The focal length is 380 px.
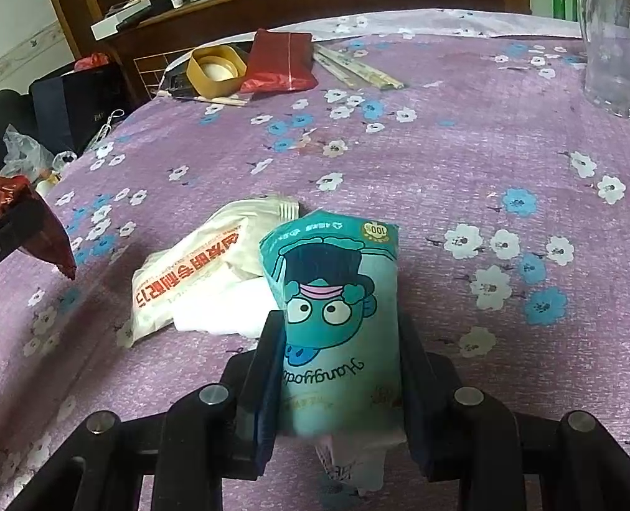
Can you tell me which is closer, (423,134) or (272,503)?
(272,503)

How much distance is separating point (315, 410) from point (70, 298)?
0.825ft

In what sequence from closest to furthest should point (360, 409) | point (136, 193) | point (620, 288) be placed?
1. point (360, 409)
2. point (620, 288)
3. point (136, 193)

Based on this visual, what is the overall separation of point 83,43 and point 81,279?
1406mm

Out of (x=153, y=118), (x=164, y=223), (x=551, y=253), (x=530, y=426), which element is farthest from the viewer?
(x=153, y=118)

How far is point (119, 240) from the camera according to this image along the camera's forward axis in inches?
11.33

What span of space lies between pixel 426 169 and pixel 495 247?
0.08m

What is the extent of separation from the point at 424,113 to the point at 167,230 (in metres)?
0.24

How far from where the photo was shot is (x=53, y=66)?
1232 millimetres

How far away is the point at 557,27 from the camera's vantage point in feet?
1.23

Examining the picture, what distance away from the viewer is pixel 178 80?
440mm

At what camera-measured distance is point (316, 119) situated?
0.34m

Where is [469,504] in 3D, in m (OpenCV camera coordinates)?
(0.025, 0.042, 0.050)

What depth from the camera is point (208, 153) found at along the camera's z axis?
0.35 m

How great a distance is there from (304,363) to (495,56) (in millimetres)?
434

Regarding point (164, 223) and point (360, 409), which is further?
point (164, 223)

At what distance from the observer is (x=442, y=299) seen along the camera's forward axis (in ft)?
0.62

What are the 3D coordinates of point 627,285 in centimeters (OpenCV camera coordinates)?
(17.1, 2.1, 15.8)

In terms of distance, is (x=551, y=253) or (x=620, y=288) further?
(x=551, y=253)

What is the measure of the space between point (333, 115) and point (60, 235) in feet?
0.84

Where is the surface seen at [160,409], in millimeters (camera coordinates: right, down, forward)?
(-81, 82, 178)

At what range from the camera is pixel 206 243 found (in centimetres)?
20.5

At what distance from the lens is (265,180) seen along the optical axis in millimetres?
290
